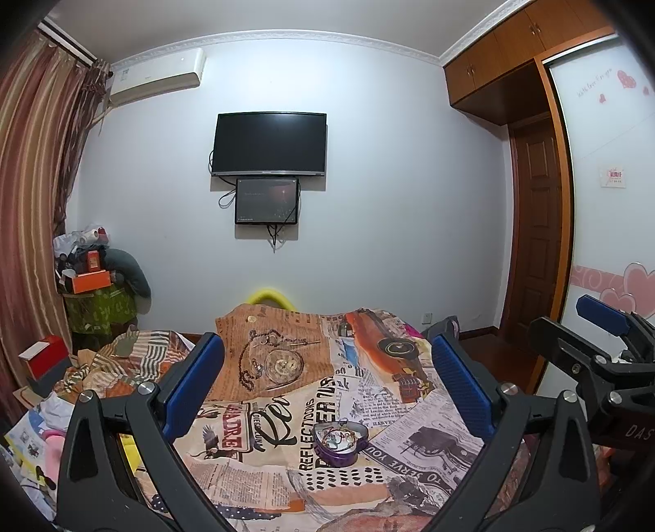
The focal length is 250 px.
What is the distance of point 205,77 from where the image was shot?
1334mm

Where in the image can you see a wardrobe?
(605, 196)

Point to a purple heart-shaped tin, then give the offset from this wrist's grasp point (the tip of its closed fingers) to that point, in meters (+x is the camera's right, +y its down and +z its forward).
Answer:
(339, 442), offset (0.020, 0.280, 0.231)

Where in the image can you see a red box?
[44,356]

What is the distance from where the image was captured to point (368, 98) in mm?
1565

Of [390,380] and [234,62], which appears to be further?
[234,62]

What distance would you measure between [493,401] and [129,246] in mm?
2032

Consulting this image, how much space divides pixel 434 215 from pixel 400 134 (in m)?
0.66

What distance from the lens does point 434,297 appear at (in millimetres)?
1888

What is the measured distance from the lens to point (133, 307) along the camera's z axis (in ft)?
4.68

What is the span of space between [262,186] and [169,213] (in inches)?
27.43

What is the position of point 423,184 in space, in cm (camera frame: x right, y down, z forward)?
(70.8, -59.1, 172.8)

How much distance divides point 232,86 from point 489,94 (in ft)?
6.28

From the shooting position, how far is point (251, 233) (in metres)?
1.59

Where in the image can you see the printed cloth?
(262,479)

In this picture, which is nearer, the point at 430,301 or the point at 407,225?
the point at 407,225

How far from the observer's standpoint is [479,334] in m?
2.04

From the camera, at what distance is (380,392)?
1.778 feet

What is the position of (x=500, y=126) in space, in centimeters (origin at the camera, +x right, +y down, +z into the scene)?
(169.6, -135.6, 177.3)

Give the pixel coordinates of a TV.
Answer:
[268, 144]

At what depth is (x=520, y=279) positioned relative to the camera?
1748mm

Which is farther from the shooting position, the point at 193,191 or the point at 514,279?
the point at 514,279
